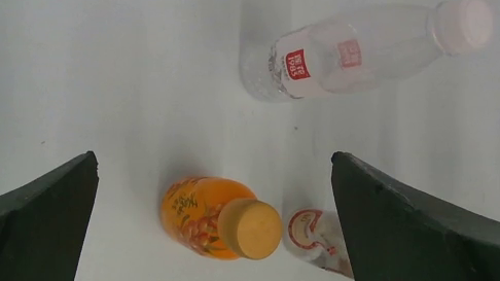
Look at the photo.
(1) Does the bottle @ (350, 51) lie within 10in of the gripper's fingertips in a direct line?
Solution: yes
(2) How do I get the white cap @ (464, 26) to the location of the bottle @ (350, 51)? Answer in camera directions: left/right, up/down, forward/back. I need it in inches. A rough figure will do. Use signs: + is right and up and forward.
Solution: [-2, 0, 3]
